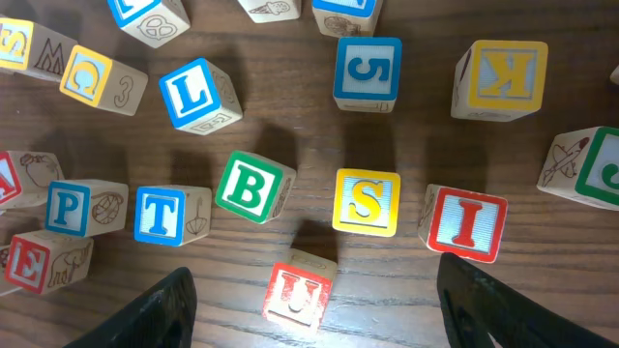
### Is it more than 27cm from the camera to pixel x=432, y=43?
No

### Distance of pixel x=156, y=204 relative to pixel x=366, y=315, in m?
0.132m

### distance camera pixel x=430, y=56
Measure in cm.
17.2cm

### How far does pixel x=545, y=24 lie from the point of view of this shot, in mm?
161mm

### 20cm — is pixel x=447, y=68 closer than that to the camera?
Yes

